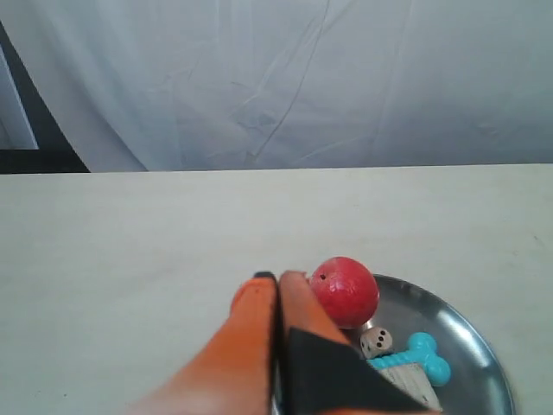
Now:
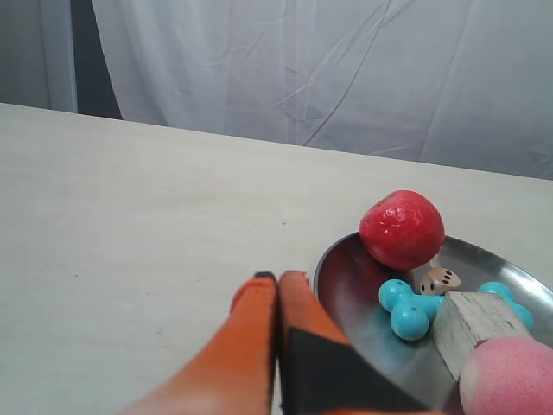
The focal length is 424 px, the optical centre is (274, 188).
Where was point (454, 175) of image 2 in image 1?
[401, 179]
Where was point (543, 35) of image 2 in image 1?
[485, 21]
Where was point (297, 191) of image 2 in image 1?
[252, 237]
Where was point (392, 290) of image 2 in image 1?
hidden
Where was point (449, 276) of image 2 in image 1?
[383, 336]
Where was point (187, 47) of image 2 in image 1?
[127, 76]
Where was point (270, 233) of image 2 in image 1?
[228, 300]
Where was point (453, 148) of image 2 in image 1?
[404, 133]
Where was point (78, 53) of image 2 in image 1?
[15, 71]
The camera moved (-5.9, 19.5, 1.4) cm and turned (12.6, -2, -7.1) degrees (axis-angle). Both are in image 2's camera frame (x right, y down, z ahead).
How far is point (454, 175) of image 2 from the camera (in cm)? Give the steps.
In image 1: (401, 179)
Lens distortion: small
Corrected for the turn = (401, 179) rotated by (-12.6, 2, 7.1) degrees = (415, 291)
Disparity in y = 291 - 175 = 116 px
Pixels from centre = 291 - 188 = 103 px
Depth = (focal length × move down - pixels from centre × move ahead) / disparity = (424 × 19.5 - 103 × 1.4) / 116 = (8268 - 144.2) / 116 = 8123.8 / 116 = 70.0 cm
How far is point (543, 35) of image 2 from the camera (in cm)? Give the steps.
In image 1: (485, 21)
Lens distortion: small
Corrected for the turn = (485, 21) rotated by (-12.6, 2, 7.1) degrees = (505, 146)
Disparity in y = 146 - 35 = 111 px
Pixels from centre = 146 - 188 = -42 px
Depth = (focal length × move down - pixels from centre × move ahead) / disparity = (424 × 19.5 - (-42) × 1.4) / 111 = (8268 - (-58.8)) / 111 = 8326.8 / 111 = 75.0 cm
